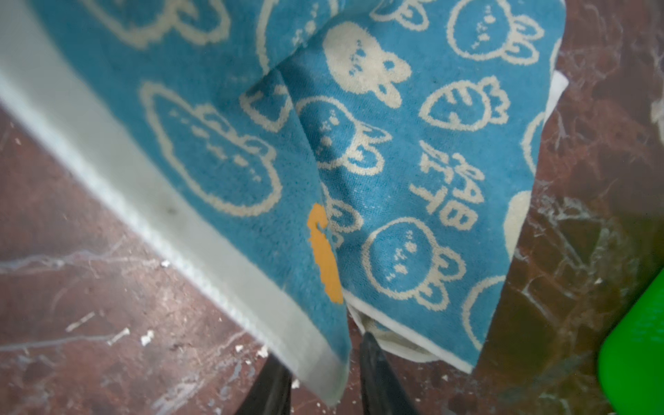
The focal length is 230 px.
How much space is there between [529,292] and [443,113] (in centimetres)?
15.0

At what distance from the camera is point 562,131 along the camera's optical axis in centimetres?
19.9

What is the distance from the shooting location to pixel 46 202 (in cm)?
13.2

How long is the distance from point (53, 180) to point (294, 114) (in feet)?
0.465

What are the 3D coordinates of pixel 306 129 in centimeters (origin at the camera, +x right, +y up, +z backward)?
(-1.1, 4.7, -14.9)

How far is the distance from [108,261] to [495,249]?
23.9 centimetres

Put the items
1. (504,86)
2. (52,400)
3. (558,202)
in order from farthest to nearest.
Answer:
(558,202)
(504,86)
(52,400)

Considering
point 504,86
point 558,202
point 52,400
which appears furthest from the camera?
point 558,202

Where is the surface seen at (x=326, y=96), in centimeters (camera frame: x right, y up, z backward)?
(0.2, 6.9, -15.3)

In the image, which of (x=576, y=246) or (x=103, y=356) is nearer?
(x=103, y=356)

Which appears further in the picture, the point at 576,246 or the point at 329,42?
the point at 576,246

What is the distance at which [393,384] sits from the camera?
6.6 cm

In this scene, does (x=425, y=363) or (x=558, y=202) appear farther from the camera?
(x=558, y=202)

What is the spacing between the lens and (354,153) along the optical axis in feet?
0.483

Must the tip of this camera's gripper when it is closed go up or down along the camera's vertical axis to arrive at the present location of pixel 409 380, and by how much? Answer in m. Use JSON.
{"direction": "down", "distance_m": 0.063}

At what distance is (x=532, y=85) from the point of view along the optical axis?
166 millimetres

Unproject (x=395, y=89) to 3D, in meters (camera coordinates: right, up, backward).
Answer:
(0.050, 0.077, -0.162)

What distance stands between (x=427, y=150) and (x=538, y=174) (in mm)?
113

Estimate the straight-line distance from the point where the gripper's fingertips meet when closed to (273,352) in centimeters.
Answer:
2.8

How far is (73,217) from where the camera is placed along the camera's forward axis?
0.134 m

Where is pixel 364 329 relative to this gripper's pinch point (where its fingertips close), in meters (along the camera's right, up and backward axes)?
(0.028, -0.025, -0.061)

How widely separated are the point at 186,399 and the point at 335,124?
0.595ft

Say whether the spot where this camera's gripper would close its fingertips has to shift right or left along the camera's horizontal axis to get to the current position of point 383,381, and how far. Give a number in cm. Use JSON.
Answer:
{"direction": "right", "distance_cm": 1.8}

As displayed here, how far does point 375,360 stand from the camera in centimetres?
7.5

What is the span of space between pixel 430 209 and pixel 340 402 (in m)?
0.133

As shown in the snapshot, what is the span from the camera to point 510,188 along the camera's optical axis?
6.28 inches

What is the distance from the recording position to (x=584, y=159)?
20.2 cm
